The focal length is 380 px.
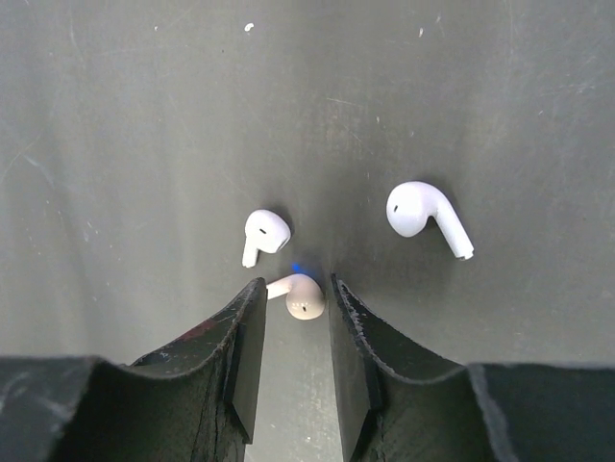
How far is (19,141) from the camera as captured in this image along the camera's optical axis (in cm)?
23.8

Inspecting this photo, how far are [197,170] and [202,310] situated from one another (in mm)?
73

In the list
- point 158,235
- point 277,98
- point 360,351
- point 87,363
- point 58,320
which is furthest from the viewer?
point 58,320

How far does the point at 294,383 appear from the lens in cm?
17.9

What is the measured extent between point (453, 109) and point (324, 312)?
0.09 meters

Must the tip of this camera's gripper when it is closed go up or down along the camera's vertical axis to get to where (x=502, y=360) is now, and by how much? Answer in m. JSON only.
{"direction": "down", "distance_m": 0.023}

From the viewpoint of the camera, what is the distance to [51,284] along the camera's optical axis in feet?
0.89

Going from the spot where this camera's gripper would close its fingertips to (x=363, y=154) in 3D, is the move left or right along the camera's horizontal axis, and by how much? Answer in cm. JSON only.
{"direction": "right", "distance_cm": 2.3}

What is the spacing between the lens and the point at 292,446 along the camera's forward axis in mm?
194

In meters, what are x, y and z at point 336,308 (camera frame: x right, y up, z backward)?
(0.009, -0.022, -0.114)

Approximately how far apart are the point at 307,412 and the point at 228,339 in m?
0.12

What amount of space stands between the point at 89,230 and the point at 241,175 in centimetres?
12.7

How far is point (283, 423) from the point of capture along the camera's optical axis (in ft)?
0.63

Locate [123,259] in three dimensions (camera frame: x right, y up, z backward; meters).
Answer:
(-0.107, -0.015, -0.218)

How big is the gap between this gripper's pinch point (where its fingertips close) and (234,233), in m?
0.04

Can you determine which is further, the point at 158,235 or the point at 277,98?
the point at 158,235

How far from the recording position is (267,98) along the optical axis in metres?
0.14

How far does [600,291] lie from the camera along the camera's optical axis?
108 mm

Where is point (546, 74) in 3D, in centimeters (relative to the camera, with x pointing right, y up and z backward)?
(6.4, 4.3, -10.0)

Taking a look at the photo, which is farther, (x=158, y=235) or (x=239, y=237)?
(x=158, y=235)

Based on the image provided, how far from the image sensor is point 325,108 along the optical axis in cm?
13.3

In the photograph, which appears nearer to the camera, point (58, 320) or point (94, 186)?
point (94, 186)

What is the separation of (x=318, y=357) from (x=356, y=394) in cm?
9.5

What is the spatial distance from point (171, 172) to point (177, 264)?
48mm

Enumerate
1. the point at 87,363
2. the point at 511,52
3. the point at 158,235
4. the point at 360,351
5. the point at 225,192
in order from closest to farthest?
the point at 87,363
the point at 360,351
the point at 511,52
the point at 225,192
the point at 158,235

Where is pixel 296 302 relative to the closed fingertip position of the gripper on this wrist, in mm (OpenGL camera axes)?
(-1, -7, -2)

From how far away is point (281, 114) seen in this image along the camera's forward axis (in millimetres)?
142
